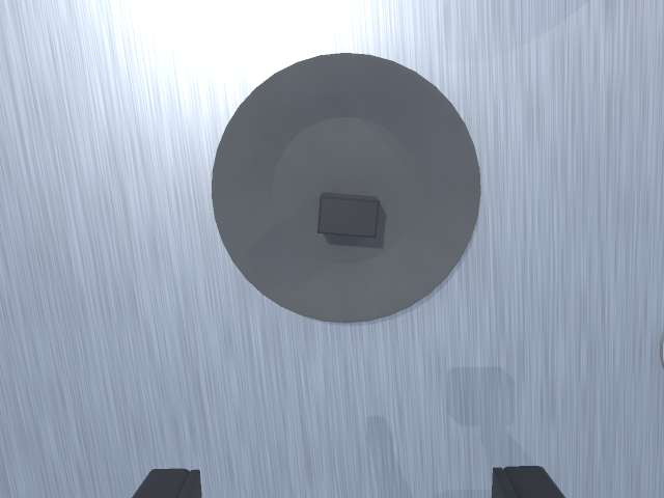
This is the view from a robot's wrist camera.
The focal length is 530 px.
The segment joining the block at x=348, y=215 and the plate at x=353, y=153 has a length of 54 mm.
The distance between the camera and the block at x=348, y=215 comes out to 356 mm.
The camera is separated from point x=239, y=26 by 371 mm.
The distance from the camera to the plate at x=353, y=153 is 382 mm.
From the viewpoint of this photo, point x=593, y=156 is 383 mm away.
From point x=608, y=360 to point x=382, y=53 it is 293 mm.
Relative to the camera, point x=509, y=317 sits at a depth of 407 mm.
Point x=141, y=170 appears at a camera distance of 392 mm.
